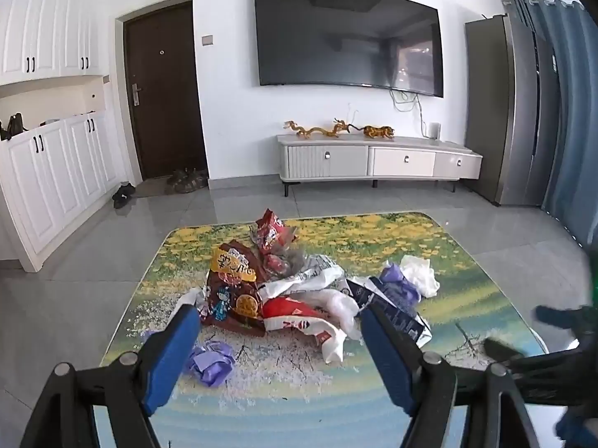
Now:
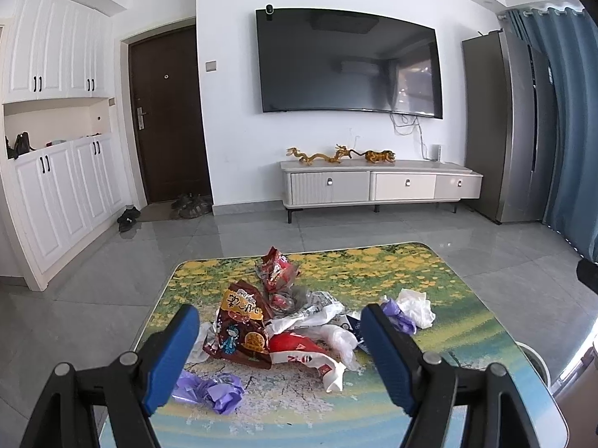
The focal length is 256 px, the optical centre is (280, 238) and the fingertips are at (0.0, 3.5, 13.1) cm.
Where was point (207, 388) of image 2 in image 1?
[194, 357]
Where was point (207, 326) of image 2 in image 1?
[197, 291]
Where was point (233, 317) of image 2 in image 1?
[224, 279]
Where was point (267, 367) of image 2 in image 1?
[260, 335]
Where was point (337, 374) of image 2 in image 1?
[337, 342]
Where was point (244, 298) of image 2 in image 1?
[236, 258]
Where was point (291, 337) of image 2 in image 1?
[287, 302]
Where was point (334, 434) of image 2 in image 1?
[333, 410]
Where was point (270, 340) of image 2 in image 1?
[264, 304]
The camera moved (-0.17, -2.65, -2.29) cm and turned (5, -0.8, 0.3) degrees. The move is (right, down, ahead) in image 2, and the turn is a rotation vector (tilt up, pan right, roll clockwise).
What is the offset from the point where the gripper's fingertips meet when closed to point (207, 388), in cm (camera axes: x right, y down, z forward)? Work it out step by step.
Match in image 1: (194, 357)
Lens distortion: too large to triangulate
Depth by eye ≈ 22.2 cm
Right of the camera ≈ -7.5 cm
Down from the camera ≈ 15.5 cm
Offset = (right, down, depth) − fingertips = (-7.5, 15.5, 22.2) − (0.0, 3.5, 13.1) = (-7.5, 12.0, 9.1) cm
Between the fingers? no
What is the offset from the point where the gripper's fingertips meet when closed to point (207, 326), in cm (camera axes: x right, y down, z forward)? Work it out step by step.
Match in image 1: (197, 291)
Lens distortion: too large to triangulate
Depth by eye ≈ 34.1 cm
Right of the camera ≈ -10.4 cm
Down from the camera ≈ 12.7 cm
Offset = (right, down, depth) − fingertips = (-10.4, 12.7, 34.1) − (0.0, 3.5, 13.1) = (-10.4, 9.2, 21.0) cm
Between the fingers? no
